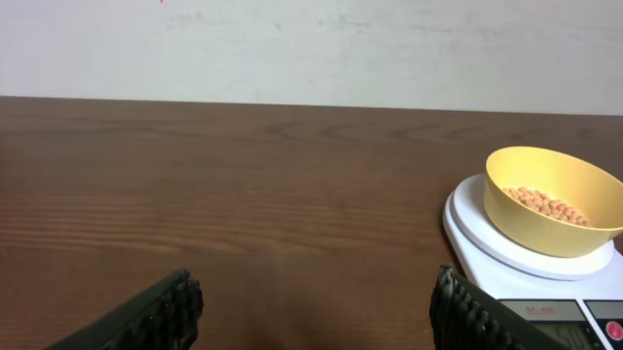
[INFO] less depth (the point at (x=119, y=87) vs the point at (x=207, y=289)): The point at (x=207, y=289).
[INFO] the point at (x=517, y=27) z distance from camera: 0.54m.
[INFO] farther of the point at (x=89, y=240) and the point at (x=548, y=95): The point at (x=548, y=95).
